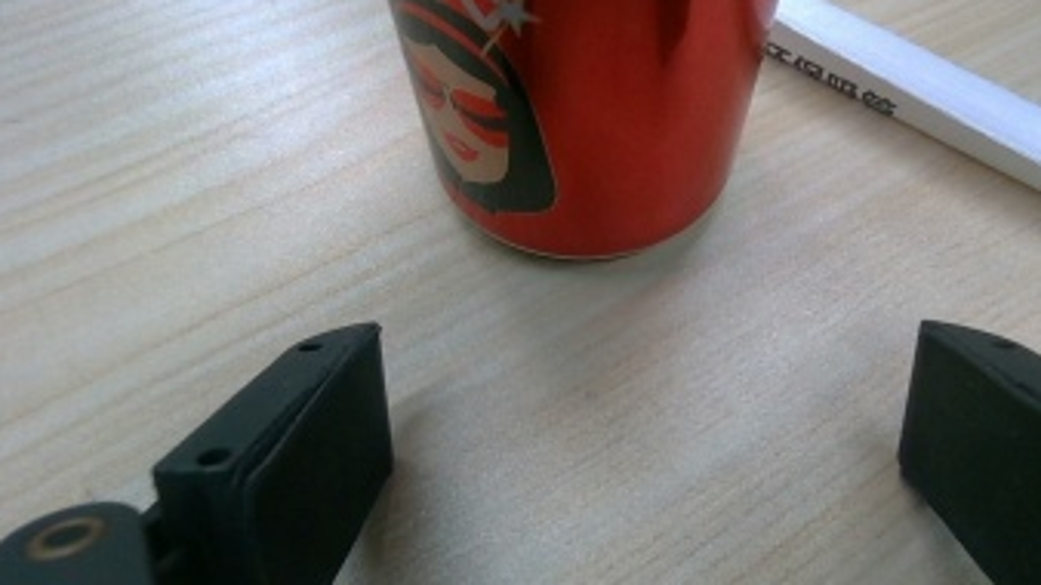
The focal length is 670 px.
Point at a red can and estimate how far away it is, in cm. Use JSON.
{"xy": [580, 50], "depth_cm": 7.8}
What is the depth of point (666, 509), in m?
0.098
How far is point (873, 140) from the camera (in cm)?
13.5
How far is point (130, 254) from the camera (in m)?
0.119
